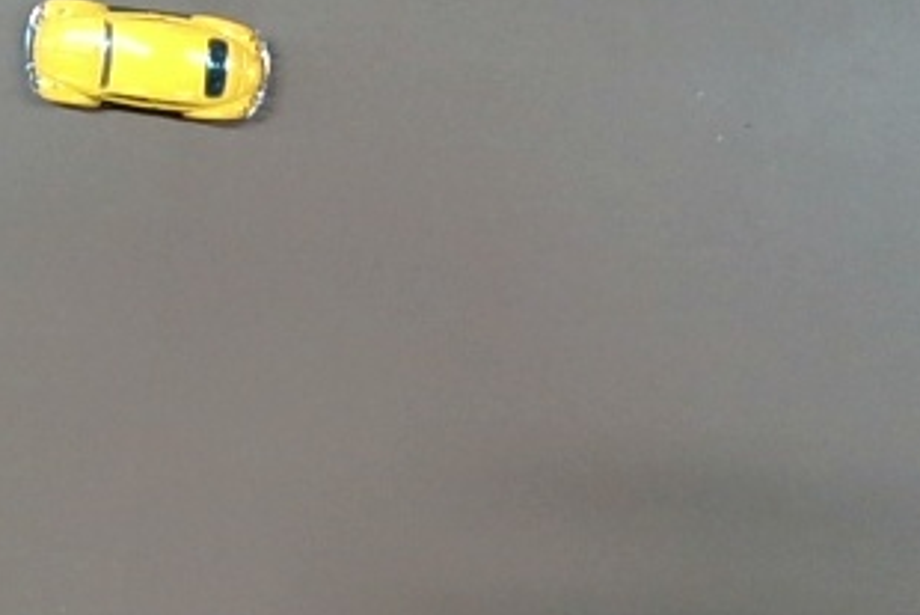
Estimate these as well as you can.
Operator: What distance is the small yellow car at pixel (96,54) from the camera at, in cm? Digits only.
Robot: 51.9
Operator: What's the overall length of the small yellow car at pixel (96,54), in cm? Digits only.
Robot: 11.3
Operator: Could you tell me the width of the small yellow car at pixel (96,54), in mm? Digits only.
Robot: 42
